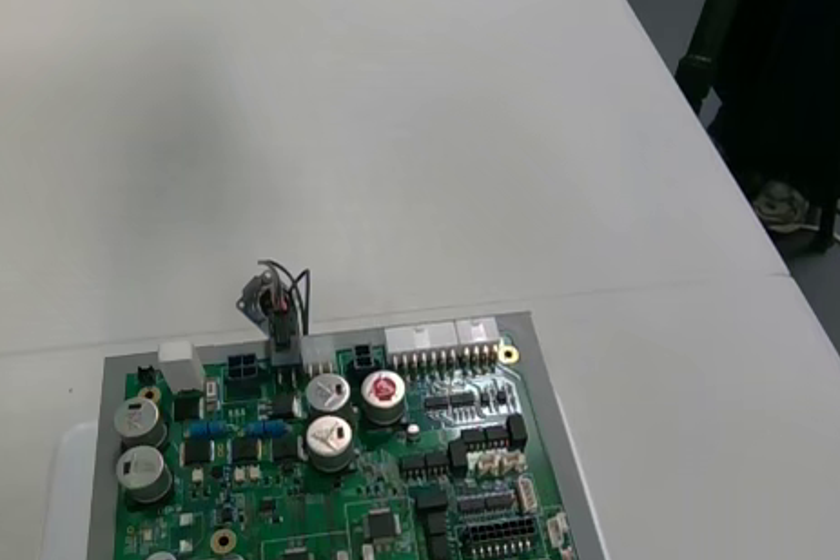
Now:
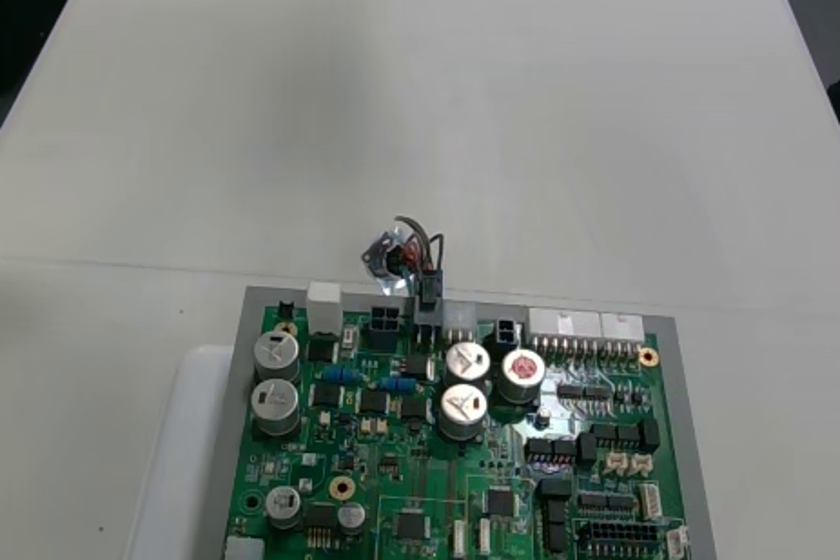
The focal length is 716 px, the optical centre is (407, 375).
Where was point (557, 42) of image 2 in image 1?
[408, 61]
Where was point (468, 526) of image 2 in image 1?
[353, 554]
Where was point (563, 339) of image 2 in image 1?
[421, 353]
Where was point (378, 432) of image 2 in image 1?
[252, 478]
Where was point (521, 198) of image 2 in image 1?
[394, 218]
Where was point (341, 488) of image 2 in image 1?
[223, 541]
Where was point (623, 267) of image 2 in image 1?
[501, 267]
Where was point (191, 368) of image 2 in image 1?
[67, 449]
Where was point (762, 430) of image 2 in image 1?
[656, 399]
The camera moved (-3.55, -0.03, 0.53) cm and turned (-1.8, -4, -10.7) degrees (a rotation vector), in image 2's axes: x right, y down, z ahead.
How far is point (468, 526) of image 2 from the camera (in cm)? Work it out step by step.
In image 1: (353, 554)
Lens distortion: small
Corrected for the turn = (353, 554) rotated by (1.8, 4, 10.7) degrees = (373, 521)
Parallax in x = 373 - 468 = -95 px
Pixels from centre = 373 - 407 = -34 px
Depth = (focal length * move right - pixels from centre * move ahead) / parallax = (716 * (-3.55) - (-34) * 0.53) / (-95) = (-2541.8 - (-18.02)) / (-95) = -2523.78 / (-95) = 26.6 cm
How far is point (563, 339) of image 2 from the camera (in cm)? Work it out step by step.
In image 1: (421, 353)
Lens distortion: small
Corrected for the turn = (421, 353) rotated by (1.8, 4, 10.7) degrees = (477, 338)
Parallax in x = 477 - 563 = -86 px
Pixels from centre = 477 - 407 = 70 px
Depth = (focal length * move right - pixels from centre * move ahead) / parallax = (716 * (-3.55) - 70 * 0.53) / (-86) = (-2541.8 - 37.1) / (-86) = -2578.9 / (-86) = 30.0 cm
